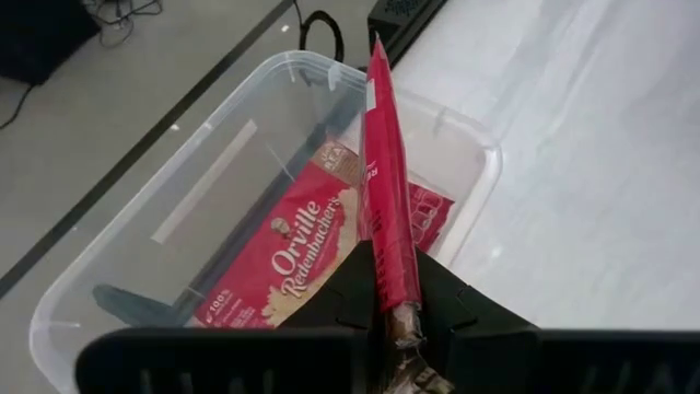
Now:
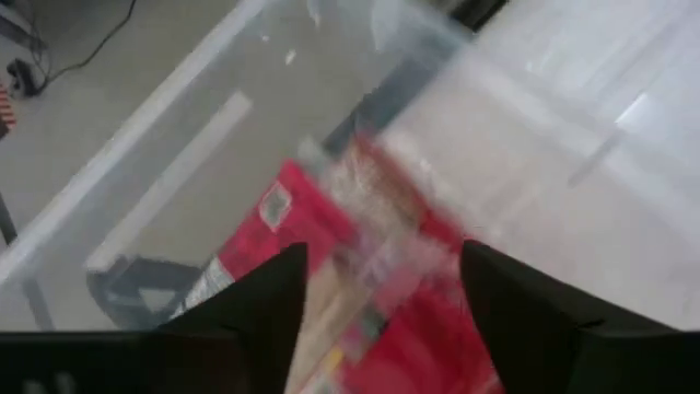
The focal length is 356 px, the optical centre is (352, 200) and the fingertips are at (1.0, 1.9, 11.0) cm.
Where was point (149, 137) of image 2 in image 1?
[202, 147]
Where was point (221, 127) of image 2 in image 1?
[240, 142]
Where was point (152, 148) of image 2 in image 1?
[203, 154]
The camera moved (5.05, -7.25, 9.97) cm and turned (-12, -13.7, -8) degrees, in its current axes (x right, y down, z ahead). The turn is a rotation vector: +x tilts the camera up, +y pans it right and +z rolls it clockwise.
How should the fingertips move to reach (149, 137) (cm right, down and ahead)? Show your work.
In image 1: (202, 147)
Lens distortion: small
Without the rotation = (202, 147) rotated by (12, 13.7, 8) degrees = (303, 59)
Disparity in x = 303 − 149 = 154 px
Pixels from centre = 303 − 352 = -49 px
Depth = (focal length × move right − pixels from centre × move ahead) / disparity = (356 × 5.05 − (-49) × 9.97) / 154 = (1797.8 − (-488.53)) / 154 = 2286.33 / 154 = 14.8 cm
Right of the camera = (x − centre x) × depth / focal length = (149 − 352) × 14.8 / 356 = -8.4 cm
Down from the camera = (y − centre y) × depth / focal length = (137 − 200) × 14.8 / 356 = -2.6 cm
Offset = (right, down, depth) − fingertips = (-8.4, -2.6, 14.8) − (1.0, 1.9, 11.0) = (-9.4, -4.5, 3.8) cm
Would the fingertips close on that exact spot? no
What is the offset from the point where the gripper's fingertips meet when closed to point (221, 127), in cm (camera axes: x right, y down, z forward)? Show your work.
In image 1: (240, 142)
Lens distortion: small
Without the rotation = (240, 142) rotated by (12, 13.7, 8) degrees = (339, 56)
Disparity in x = 339 − 221 = 118 px
Pixels from centre = 339 − 352 = -13 px
Depth = (focal length × move right − pixels from centre × move ahead) / disparity = (356 × 5.05 − (-13) × 9.97) / 118 = (1797.8 − (-129.61)) / 118 = 1927.41 / 118 = 16.3 cm
Right of the camera = (x − centre x) × depth / focal length = (221 − 352) × 16.3 / 356 = -6.0 cm
Down from the camera = (y − centre y) × depth / focal length = (127 − 200) × 16.3 / 356 = -3.3 cm
Offset = (right, down, depth) − fingertips = (-6.0, -3.3, 16.3) − (1.0, 1.9, 11.0) = (-7.0, -5.2, 5.3) cm
Would the fingertips close on that exact spot? no
